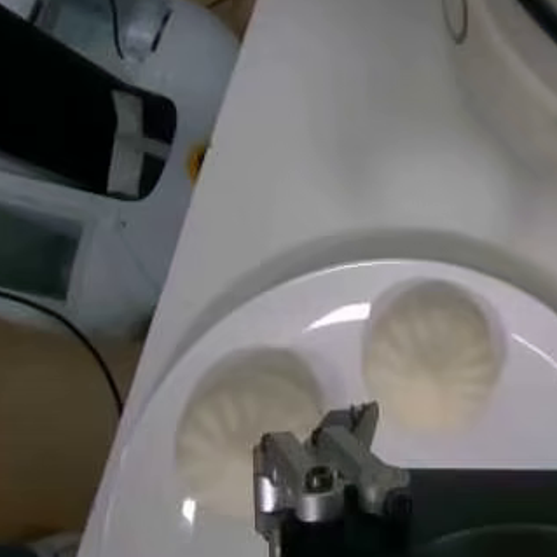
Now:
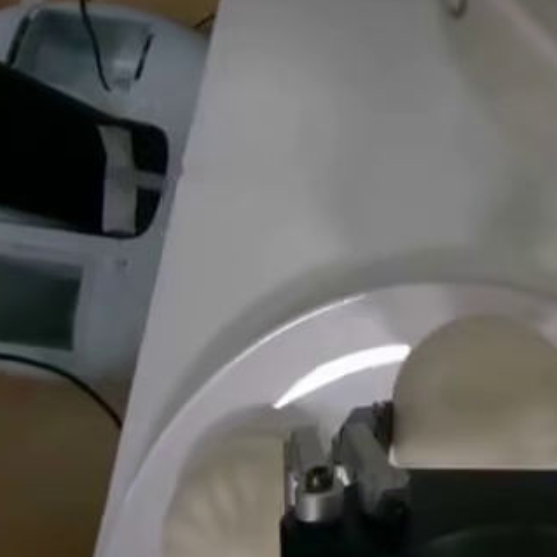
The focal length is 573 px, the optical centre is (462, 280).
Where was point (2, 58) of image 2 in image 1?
[25, 16]
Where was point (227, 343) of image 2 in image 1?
[235, 295]
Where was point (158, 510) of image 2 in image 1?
[166, 427]
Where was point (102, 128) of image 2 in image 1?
[115, 93]
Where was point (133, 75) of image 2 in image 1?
[149, 47]
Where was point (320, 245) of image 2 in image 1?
[322, 220]
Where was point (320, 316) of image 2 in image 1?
[318, 279]
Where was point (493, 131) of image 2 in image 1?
[479, 139]
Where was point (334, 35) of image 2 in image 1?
[351, 42]
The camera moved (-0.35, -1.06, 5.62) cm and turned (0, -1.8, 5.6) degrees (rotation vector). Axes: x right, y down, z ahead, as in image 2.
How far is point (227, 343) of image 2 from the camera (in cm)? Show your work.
Same point in image 1: (235, 295)
Lens distortion: small
Without the rotation = (235, 295) rotated by (0, 1.8, -5.6) degrees = (258, 316)
Shift in x = 258 − 227 = 31 px
Pixels from centre = 258 − 462 = -204 px
Depth = (focal length × move right − pixels from centre × move ahead) / shift = (573 × (-0.35) − (-204) × 5.62) / 31 = (-200.55 − (-1146.48)) / 31 = 945.93 / 31 = 30.5 cm
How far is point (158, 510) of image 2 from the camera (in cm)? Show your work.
Same point in image 1: (166, 427)
Lens distortion: small
Without the rotation = (166, 427) rotated by (0, 1.8, -5.6) degrees = (204, 452)
Shift in y = 452 − 510 = -58 px
Pixels from centre = 452 − 280 = 172 px
Depth = (focal length × move down − pixels from centre × move ahead) / shift = (573 × (-1.06) − 172 × 5.62) / (-58) = (-607.38 − 966.64) / (-58) = -1574.02 / (-58) = 27.1 cm
